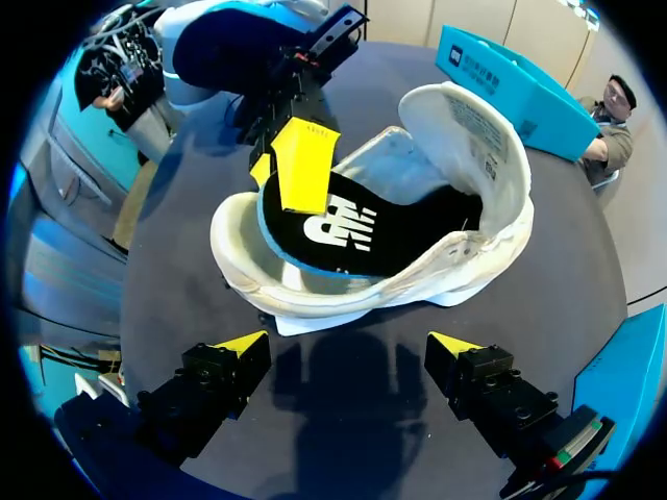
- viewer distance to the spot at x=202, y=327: 18.2 centimetres
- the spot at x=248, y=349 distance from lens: 8.1 centimetres
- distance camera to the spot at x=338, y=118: 28.5 centimetres
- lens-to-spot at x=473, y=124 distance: 6.9 centimetres
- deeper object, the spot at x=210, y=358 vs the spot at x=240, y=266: The spot at x=240, y=266
